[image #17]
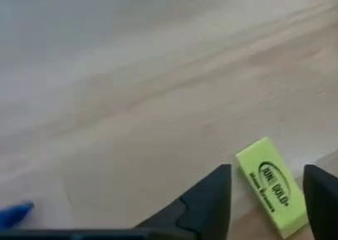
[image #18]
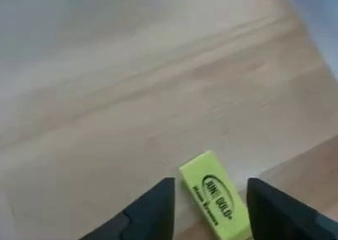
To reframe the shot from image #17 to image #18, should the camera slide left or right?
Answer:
right
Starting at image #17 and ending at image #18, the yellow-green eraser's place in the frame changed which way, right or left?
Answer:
left
